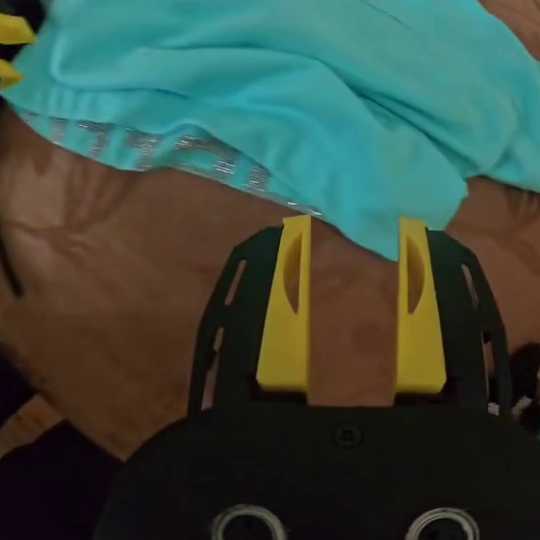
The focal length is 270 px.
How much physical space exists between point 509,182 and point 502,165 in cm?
2.3

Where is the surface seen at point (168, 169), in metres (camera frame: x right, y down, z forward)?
(-0.089, -0.080, 0.217)

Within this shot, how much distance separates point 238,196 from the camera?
219 mm

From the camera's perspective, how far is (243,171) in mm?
212

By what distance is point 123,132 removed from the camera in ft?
0.706

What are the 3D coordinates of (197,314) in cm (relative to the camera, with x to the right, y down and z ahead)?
(-6.2, 3.8, 23.2)

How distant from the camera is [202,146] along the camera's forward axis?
21.0cm

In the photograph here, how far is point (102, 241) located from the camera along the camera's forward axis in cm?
22.8

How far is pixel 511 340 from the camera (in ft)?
0.787

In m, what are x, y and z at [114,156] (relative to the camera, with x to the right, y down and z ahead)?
(-0.147, -0.093, 0.218)

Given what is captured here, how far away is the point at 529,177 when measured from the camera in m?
0.191

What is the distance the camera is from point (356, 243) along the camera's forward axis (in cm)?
21.7

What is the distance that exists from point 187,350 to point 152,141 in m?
0.181

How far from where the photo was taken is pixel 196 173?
216 millimetres
